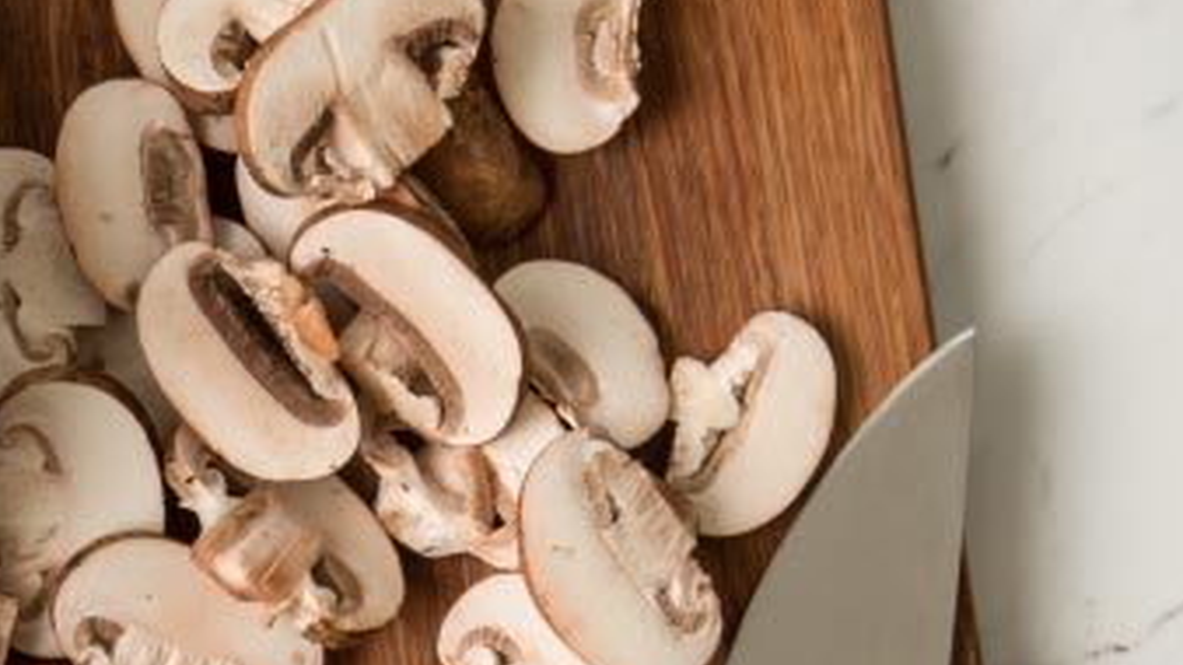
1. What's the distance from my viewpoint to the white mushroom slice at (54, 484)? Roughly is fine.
about 603 mm
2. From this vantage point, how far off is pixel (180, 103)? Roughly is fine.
about 605 mm
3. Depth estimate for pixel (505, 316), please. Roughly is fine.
about 587 mm
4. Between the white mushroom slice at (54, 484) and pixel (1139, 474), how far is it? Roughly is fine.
about 199 mm
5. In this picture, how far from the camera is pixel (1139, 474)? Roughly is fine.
about 656 mm
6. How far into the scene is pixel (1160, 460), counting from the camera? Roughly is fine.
about 658 mm
